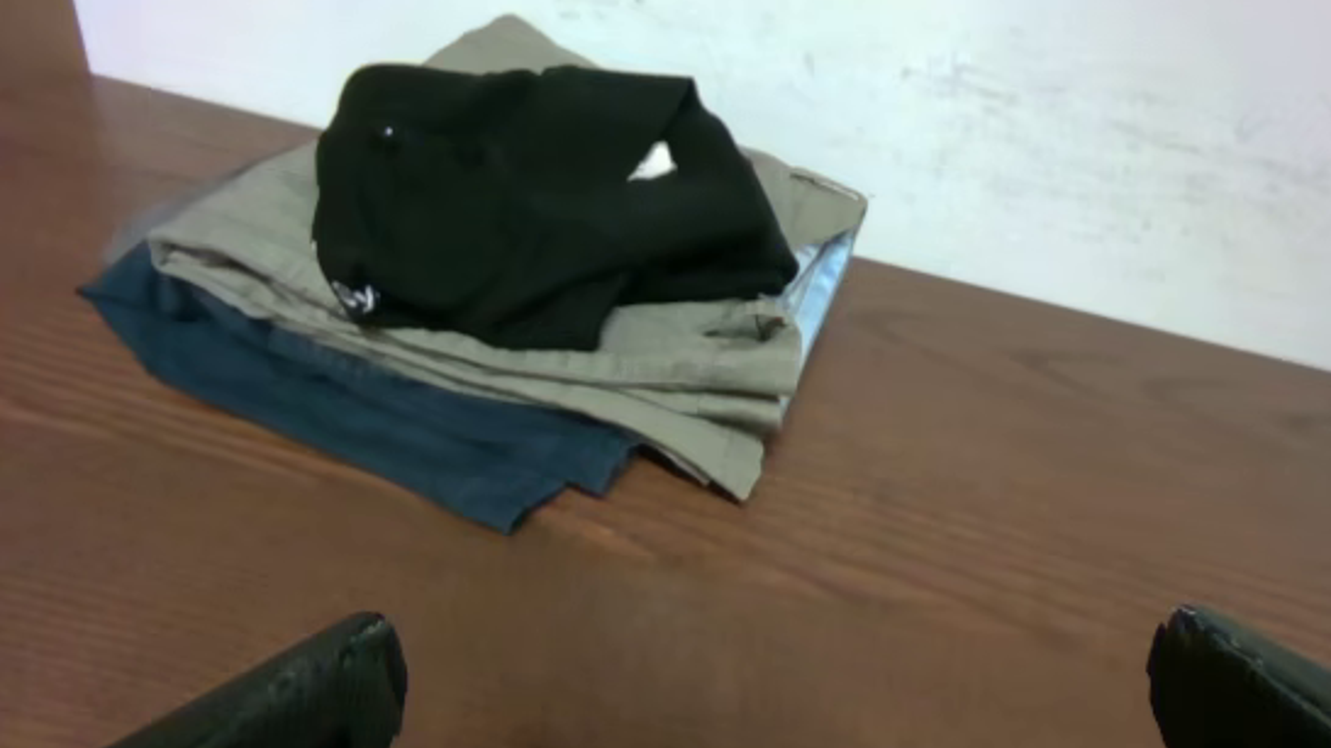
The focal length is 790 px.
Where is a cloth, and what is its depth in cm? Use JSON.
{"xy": [479, 454], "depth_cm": 32.6}
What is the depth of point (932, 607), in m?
0.329
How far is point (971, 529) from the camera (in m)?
0.377
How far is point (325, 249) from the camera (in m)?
0.313
